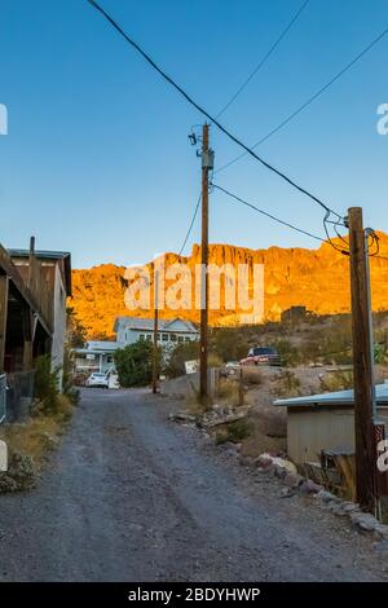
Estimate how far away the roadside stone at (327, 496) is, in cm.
860.9
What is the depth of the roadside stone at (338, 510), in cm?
804.7
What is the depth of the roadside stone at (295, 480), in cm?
964.1
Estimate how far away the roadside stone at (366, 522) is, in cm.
723.4
